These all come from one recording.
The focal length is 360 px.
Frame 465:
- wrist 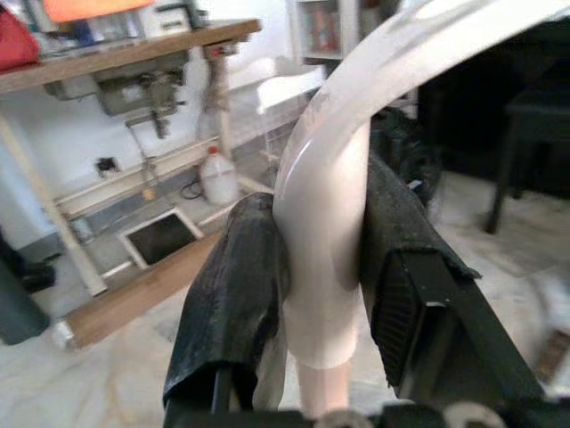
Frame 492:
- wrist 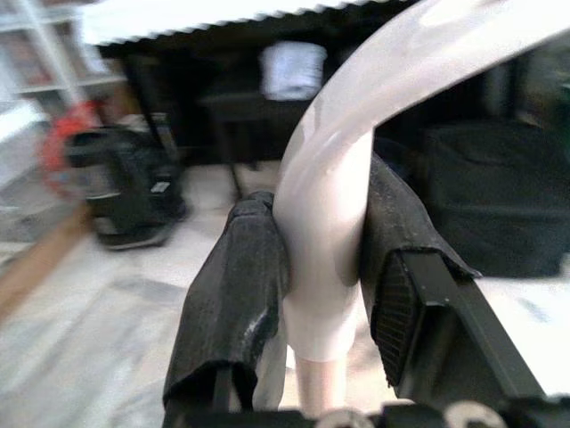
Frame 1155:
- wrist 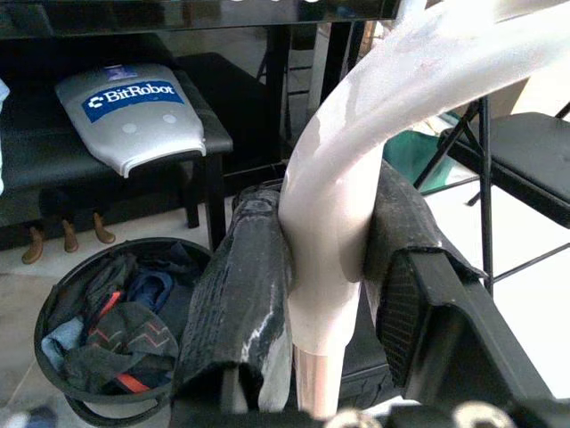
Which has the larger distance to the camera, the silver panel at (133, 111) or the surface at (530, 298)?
surface at (530, 298)
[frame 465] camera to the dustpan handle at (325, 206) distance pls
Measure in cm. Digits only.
6.8
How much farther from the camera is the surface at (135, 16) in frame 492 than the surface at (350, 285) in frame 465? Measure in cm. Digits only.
96.5
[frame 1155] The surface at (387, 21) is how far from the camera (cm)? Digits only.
65.2
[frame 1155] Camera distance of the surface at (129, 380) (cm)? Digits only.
47.5
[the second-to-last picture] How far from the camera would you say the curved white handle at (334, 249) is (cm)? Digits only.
7.6
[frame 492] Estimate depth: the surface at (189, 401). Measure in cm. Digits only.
6.3
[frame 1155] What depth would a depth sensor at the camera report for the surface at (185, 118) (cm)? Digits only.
54.5
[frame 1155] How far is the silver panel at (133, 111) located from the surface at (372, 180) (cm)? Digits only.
52.7
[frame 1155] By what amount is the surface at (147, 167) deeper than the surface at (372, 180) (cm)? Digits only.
42.1
